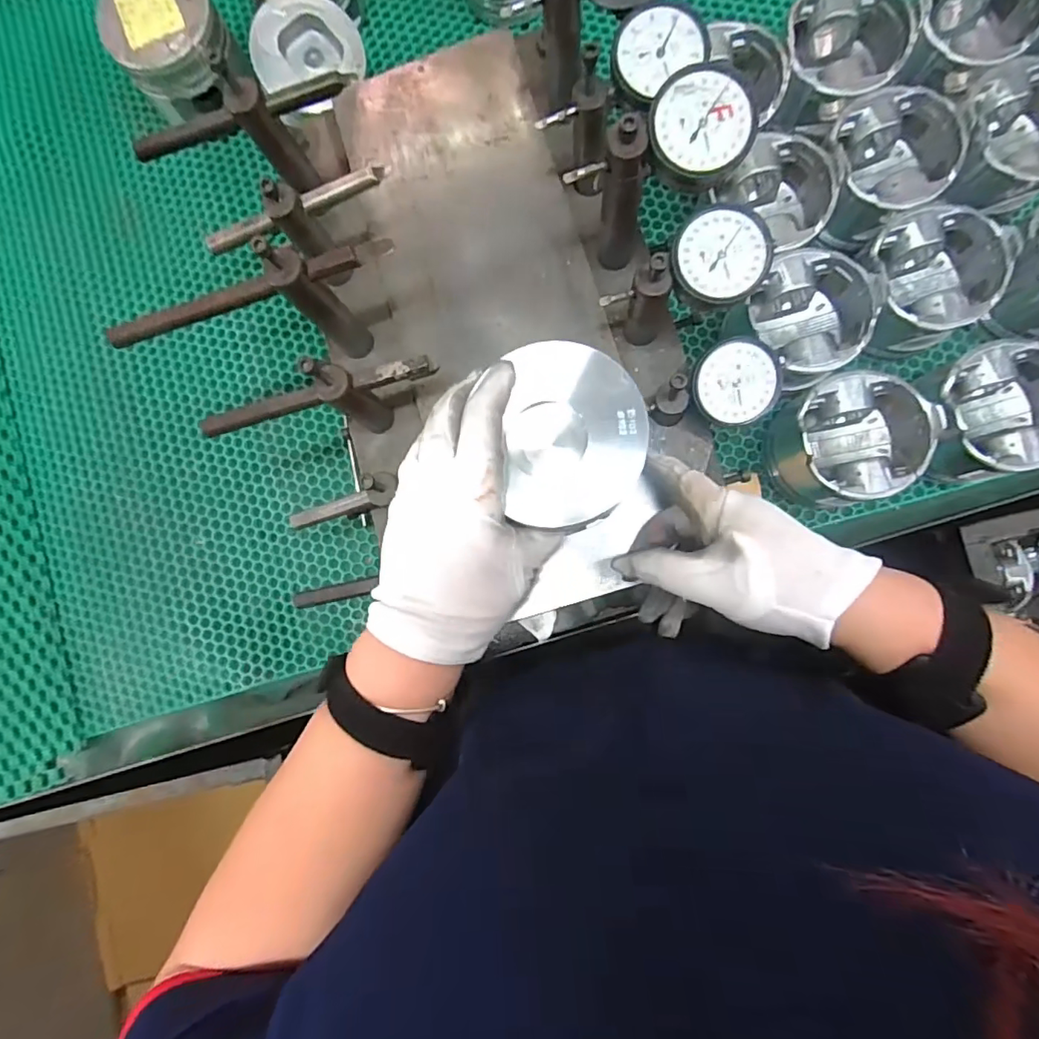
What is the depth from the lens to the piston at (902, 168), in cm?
45.6
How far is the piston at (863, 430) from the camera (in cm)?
44.3
